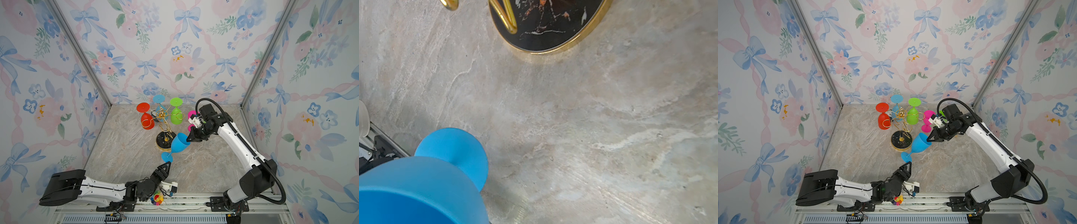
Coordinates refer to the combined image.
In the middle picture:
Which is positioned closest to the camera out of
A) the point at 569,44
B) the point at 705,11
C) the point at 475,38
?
the point at 705,11

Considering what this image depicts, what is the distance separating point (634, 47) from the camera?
0.271m

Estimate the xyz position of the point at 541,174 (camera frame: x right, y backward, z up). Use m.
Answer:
(0.001, -0.335, -0.081)

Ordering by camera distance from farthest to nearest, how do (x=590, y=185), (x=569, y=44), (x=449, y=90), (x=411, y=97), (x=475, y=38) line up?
(x=411, y=97) → (x=449, y=90) → (x=475, y=38) → (x=590, y=185) → (x=569, y=44)

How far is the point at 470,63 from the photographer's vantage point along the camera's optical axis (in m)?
0.370

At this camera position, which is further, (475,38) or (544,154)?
(475,38)

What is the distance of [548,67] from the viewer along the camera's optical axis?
12.40 inches

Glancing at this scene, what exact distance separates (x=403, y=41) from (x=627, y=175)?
1.433 feet

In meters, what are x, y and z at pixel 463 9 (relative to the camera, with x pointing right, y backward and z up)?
(-0.116, -0.365, 0.147)

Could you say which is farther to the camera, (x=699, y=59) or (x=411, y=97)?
(x=411, y=97)

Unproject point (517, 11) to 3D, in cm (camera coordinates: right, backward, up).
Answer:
(-2.8, -30.2, 11.4)

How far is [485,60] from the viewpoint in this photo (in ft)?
1.173

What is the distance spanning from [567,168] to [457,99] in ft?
0.680

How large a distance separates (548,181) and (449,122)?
19.9cm

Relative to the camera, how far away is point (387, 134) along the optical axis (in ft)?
1.672

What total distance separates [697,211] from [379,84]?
58.2cm

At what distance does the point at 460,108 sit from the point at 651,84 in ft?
0.888

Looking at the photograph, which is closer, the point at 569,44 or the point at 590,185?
the point at 569,44

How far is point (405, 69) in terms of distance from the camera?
44.8 cm

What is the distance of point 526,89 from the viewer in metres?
0.332

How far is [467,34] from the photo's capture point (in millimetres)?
367

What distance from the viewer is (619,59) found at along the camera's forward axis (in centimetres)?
27.9

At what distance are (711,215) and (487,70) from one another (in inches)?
11.72
